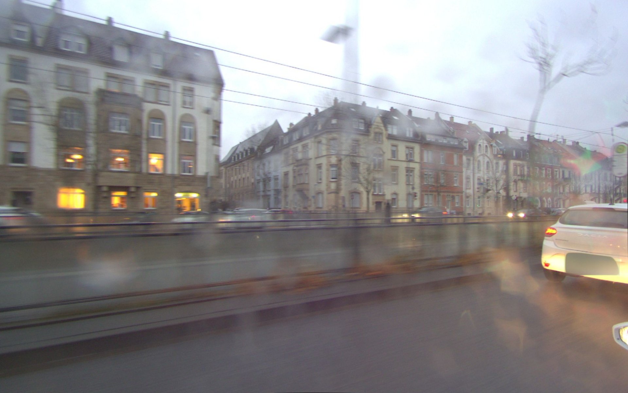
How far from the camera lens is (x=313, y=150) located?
157ft

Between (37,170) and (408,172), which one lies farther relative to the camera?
(408,172)

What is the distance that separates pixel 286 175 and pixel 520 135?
48240mm

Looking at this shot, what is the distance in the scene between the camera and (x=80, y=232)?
1349cm

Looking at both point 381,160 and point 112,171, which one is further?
point 381,160

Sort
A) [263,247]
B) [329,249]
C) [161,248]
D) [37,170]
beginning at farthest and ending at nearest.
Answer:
[37,170]
[329,249]
[263,247]
[161,248]

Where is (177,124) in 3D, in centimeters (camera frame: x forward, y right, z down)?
(3424, -1473, -757)

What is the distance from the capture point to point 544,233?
18.0ft

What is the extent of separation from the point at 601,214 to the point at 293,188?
49.0 m

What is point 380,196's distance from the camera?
48.0m

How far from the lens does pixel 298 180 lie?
50.0 meters

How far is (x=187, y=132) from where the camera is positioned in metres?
40.3

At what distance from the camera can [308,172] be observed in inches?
1929

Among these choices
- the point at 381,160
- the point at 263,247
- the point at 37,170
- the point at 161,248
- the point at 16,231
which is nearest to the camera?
the point at 161,248

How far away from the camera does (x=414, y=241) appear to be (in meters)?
6.07

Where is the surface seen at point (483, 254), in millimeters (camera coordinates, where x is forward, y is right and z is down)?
(7110, 3698, 1171)

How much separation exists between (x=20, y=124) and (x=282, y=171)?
35.7 metres

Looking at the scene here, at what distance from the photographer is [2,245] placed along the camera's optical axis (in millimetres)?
10198

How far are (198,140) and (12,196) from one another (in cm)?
1647

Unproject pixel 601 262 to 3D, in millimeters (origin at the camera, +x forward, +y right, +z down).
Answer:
(4828, 4265, 916)

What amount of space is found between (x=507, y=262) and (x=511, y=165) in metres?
69.6

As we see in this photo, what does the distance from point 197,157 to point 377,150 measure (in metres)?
25.8

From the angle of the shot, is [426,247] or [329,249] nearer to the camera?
[329,249]
